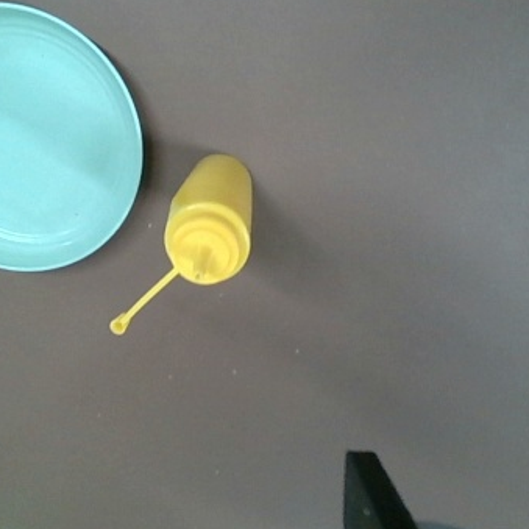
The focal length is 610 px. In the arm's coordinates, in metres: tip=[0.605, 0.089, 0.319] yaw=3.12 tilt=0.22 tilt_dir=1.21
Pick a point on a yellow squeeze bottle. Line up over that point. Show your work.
Yellow squeeze bottle: pixel (206, 233)
Spot straight below the gripper: (213, 254)
Error right in the picture ≈ -0.003 m
Error up in the picture ≈ 0.012 m
Picture right, in the arm's axes = (cos(yaw), sin(yaw)) = (cos(3.12), sin(3.12)) = (-1.000, 0.022)
Picture up, in the arm's axes = (-sin(yaw), cos(yaw)) = (-0.022, -1.000)
Move = error right · picture right + error up · picture up = -0.003 · (-1.000, 0.022) + 0.012 · (-0.022, -1.000) = (0.003, -0.012) m
Target = tip + move = (0.605, 0.089) + (0.003, -0.012) = (0.608, 0.077) m
Length of the move = √(0.003² + (-0.012)²) = 0.012 m
Lined up before moving (within 0.02 m)? 0.012 < 0.02, so yes
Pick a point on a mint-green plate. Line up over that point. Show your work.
Mint-green plate: pixel (10, 124)
Spot straight below the gripper: (213, 254)
Error right in the picture ≈ -0.164 m
Error up in the picture ≈ 0.050 m
Picture right, in the arm's axes = (cos(yaw), sin(yaw)) = (cos(3.12), sin(3.12)) = (-1.000, 0.022)
Picture up, in the arm's axes = (-sin(yaw), cos(yaw)) = (-0.022, -1.000)
Move = error right · picture right + error up · picture up = -0.164 · (-1.000, 0.022) + 0.050 · (-0.022, -1.000) = (0.163, -0.054) m
Target = tip + move = (0.605, 0.089) + (0.163, -0.054) = (0.768, 0.035) m
Length of the move = √(0.163² + (-0.054)²) = 0.172 m
Lined up before moving (within 0.02 m)? 0.172 ≥ 0.02, so no
